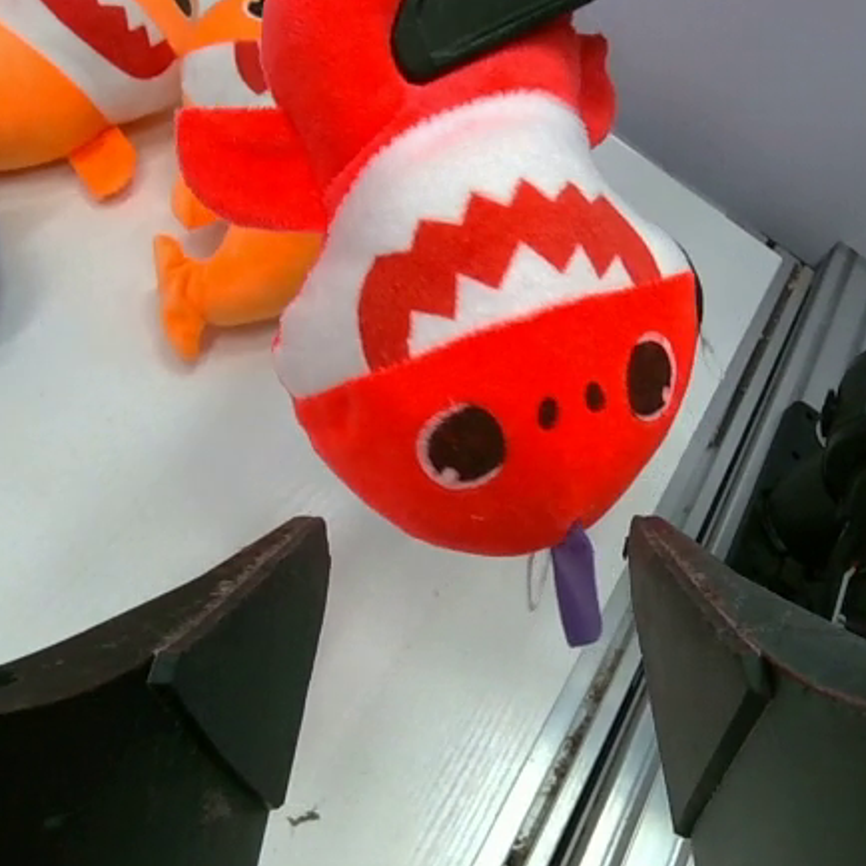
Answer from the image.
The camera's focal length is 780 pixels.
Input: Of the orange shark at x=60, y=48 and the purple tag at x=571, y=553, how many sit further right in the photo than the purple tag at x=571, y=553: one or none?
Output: none
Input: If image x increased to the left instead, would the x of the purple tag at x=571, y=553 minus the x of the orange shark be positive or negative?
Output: negative
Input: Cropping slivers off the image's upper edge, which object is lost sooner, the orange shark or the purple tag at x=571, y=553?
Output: the orange shark
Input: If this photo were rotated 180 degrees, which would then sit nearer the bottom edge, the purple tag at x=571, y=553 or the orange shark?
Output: the orange shark
